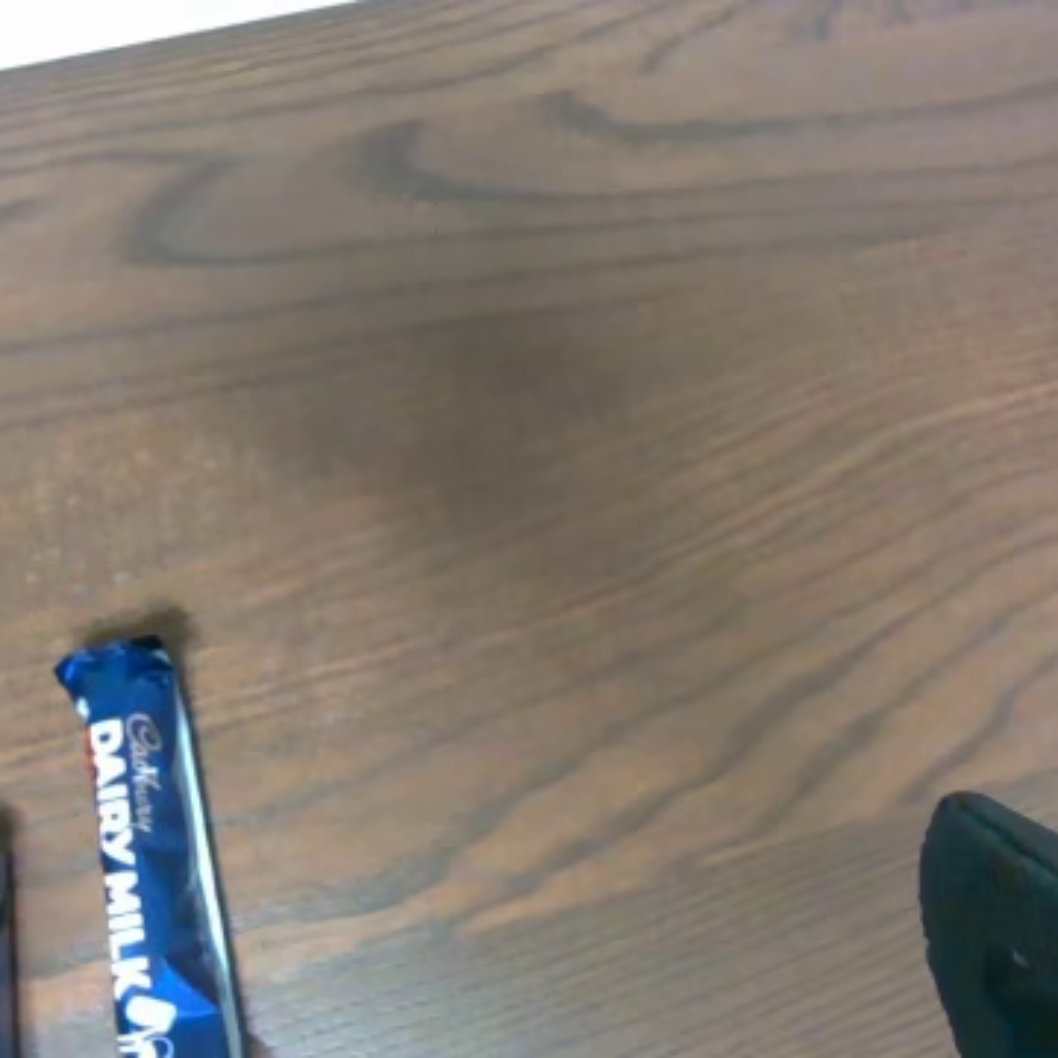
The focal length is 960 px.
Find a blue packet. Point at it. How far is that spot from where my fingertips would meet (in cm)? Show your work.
Where the fingertips would meet: at (438, 874), depth ≈ 9.5 cm
Blue packet: at (171, 971), depth ≈ 25.8 cm
Forward = object depth - fingertip depth = 25.8 - 9.5 = 16.3 cm
Right of the fingertips ≈ -7.3 cm
Down from the fingertips ≈ 8.7 cm
Total distance = √(forward² + right² + down²) = √(16.3² + (-7.3)² + 8.7²) = 19.9 cm
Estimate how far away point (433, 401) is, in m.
0.34
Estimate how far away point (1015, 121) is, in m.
0.38
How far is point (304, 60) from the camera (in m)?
0.38
